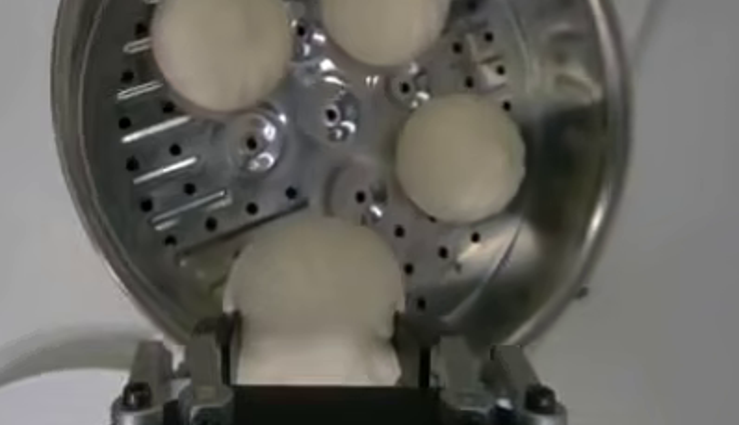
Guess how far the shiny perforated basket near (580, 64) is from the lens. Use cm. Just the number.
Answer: 36.7
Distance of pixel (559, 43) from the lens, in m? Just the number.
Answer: 0.373
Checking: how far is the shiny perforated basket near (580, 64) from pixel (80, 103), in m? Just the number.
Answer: 0.274
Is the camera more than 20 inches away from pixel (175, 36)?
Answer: No.
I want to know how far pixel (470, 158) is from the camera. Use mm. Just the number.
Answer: 355
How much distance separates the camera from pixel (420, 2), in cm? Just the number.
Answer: 34.9
